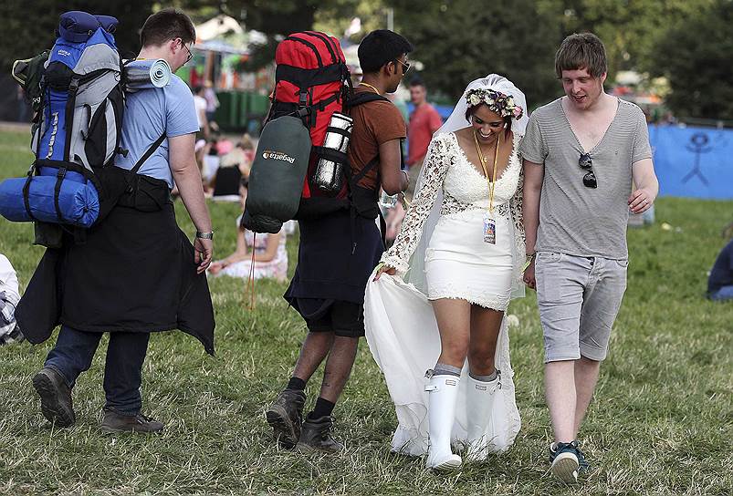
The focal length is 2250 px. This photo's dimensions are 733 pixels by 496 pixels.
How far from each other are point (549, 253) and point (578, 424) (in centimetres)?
94

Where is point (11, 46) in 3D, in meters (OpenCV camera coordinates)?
(-11.88, -6.73, 75.19)

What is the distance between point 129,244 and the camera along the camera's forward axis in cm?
1044

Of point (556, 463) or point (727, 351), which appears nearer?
point (556, 463)

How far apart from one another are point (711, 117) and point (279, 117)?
66.6 meters

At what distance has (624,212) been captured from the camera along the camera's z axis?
10531 mm

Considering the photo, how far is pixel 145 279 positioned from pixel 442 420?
1.53m

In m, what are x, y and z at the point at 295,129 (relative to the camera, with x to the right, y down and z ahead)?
(-0.32, -0.52, 9.95)

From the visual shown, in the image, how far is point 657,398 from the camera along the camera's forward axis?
14375 millimetres

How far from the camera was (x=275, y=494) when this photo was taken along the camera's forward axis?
371 inches

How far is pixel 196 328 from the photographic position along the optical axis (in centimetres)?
1084

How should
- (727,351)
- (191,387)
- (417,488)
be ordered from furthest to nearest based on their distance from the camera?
(727,351), (191,387), (417,488)

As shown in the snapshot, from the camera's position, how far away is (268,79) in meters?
75.4

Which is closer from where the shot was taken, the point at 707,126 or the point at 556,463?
the point at 556,463

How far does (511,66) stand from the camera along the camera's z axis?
63031 millimetres

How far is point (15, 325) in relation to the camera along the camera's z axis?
566 inches

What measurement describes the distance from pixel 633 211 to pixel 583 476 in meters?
1.36

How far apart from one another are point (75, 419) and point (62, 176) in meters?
1.57

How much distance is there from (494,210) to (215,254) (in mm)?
14168

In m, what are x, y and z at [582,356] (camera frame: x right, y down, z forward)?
(1.05, 0.53, 10.96)

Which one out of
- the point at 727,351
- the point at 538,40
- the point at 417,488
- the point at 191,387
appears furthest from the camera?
the point at 538,40

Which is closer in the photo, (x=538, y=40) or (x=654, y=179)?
(x=654, y=179)

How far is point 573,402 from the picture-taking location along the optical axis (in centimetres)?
1049
